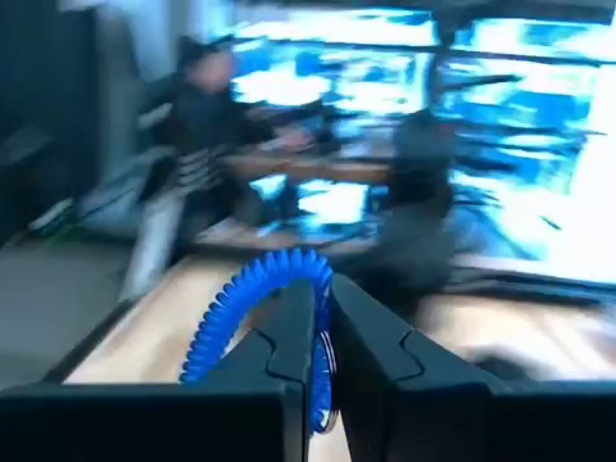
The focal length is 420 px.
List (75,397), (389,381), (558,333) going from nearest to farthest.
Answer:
(75,397) → (389,381) → (558,333)

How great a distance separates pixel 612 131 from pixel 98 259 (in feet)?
10.123

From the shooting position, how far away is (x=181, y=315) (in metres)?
0.516

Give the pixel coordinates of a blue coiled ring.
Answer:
(245, 308)

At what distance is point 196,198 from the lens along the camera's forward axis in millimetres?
637

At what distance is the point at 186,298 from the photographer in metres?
0.557

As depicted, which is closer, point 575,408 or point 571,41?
point 575,408

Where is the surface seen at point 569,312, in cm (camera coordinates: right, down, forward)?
(37.1, 11.6, 60.8)

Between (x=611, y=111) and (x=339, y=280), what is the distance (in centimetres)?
325.3

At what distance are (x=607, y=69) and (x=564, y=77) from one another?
0.232m

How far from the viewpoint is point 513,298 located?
0.636 m

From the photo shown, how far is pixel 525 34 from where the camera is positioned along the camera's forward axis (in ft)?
8.661

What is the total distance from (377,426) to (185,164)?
582 millimetres

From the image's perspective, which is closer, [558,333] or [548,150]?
[558,333]

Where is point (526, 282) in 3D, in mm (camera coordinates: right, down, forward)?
(338, 81, 661)

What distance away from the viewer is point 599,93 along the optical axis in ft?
8.691

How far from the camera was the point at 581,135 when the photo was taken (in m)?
2.723

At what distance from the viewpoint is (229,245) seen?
27.03 inches
